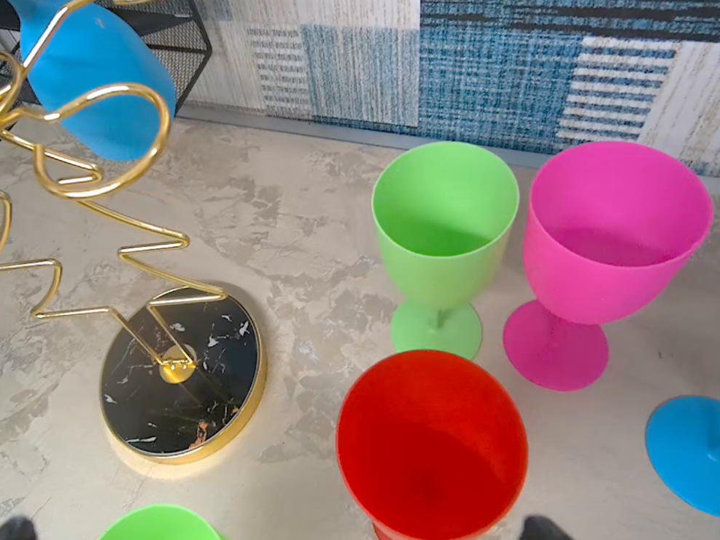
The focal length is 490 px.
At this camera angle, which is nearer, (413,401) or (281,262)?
(413,401)

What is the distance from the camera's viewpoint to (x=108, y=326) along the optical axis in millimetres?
473

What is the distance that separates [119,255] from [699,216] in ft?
1.637

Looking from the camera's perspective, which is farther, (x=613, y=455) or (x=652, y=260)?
(x=613, y=455)

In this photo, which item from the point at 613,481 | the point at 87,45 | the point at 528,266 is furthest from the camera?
the point at 613,481

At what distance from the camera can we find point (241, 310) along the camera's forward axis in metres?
0.447

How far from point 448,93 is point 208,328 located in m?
0.338

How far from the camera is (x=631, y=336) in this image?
430 mm

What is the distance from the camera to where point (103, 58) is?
0.901 feet

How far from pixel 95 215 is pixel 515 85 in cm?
48.2

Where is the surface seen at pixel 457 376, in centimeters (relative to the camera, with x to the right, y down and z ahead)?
(4.7, 5.1, 26.2)

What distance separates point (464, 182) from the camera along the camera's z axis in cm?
34.0

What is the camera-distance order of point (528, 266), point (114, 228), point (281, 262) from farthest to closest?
point (114, 228), point (281, 262), point (528, 266)

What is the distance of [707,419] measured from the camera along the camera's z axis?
0.393 m

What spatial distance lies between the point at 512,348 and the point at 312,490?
19.4 centimetres

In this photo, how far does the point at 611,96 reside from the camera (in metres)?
0.499

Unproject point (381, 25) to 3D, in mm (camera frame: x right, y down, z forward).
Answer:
(18, -229, 507)

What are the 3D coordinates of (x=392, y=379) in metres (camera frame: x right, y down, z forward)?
(0.014, 0.054, 0.264)

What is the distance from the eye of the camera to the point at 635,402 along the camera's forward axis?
0.404 metres

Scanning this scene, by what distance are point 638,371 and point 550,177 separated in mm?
185

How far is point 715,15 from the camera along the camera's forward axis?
0.426 metres

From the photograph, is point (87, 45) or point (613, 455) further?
point (613, 455)

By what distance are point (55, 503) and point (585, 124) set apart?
1.945 feet
